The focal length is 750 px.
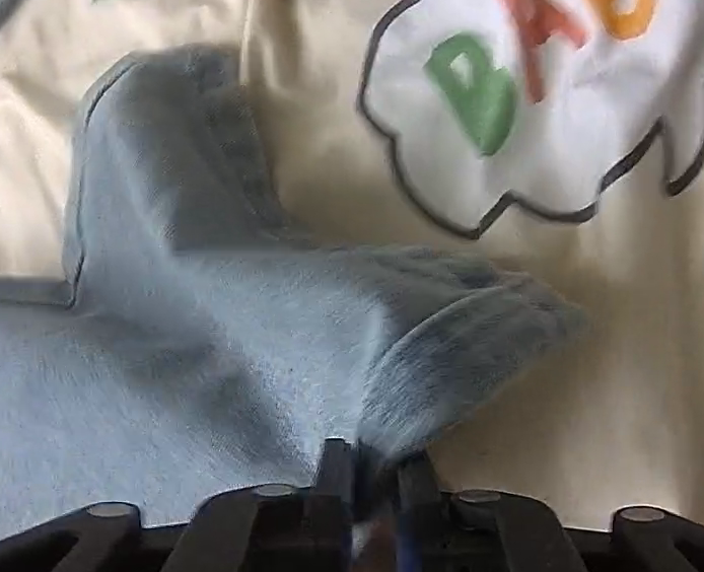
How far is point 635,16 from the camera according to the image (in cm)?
22.6

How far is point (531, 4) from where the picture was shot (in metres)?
0.240

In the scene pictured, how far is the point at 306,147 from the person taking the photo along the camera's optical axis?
269mm

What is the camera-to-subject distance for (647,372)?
223 millimetres

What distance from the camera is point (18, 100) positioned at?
33.1cm

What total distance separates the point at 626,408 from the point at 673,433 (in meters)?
0.017

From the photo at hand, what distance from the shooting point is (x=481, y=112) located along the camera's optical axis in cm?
24.7

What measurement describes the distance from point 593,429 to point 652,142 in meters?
0.092

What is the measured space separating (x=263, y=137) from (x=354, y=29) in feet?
0.168

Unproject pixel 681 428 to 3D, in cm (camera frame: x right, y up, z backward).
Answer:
(10.2, -4.4, -21.8)

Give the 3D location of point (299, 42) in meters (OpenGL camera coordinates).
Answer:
(-0.020, 0.090, -0.272)

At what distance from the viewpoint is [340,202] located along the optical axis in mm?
264

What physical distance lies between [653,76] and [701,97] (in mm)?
17

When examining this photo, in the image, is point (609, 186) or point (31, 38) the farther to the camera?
point (31, 38)

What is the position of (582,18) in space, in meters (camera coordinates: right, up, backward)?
(0.076, 0.089, -0.233)

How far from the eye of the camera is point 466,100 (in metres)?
0.249

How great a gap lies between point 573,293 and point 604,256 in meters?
0.015

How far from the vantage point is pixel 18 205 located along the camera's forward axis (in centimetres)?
33.0

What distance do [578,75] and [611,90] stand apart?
0.040 feet
